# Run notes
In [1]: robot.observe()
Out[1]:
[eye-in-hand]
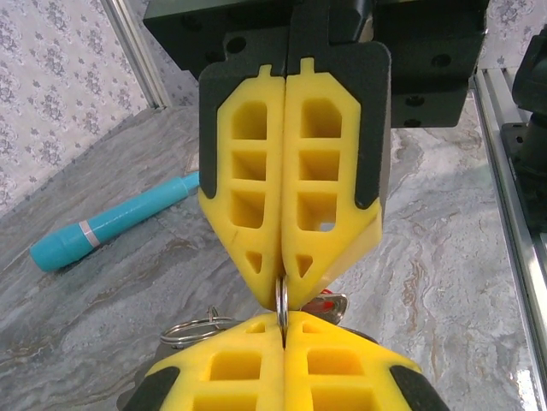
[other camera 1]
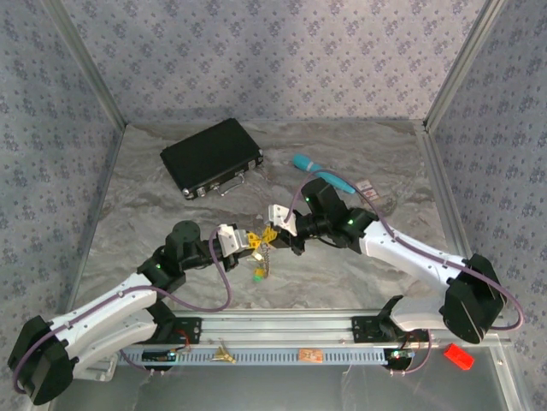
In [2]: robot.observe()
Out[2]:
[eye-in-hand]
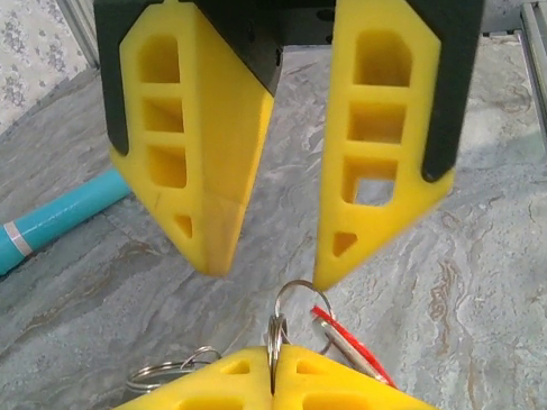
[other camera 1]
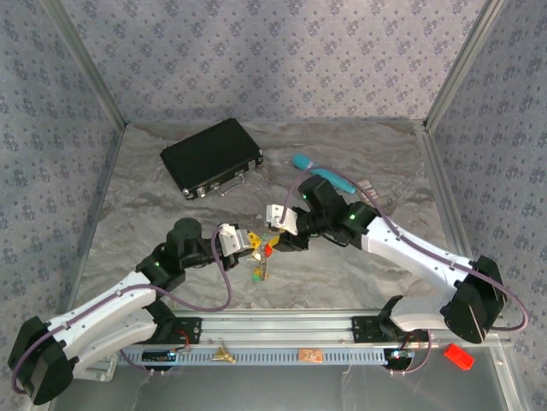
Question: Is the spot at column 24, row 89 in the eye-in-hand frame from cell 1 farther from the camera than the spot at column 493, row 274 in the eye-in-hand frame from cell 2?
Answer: Yes

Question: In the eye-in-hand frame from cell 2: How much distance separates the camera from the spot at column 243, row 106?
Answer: About 120 mm

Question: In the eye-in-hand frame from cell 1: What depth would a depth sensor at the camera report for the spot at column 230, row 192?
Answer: About 95 mm

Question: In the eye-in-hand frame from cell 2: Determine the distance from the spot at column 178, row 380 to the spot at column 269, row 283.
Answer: About 277 mm

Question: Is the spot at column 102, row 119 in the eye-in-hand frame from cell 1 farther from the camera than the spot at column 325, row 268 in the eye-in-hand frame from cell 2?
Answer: Yes

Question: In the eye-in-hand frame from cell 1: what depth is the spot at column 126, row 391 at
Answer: About 284 mm

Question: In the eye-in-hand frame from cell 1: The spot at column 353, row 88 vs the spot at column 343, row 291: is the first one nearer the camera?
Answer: Yes

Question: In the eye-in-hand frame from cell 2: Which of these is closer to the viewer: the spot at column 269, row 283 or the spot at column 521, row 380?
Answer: The spot at column 521, row 380

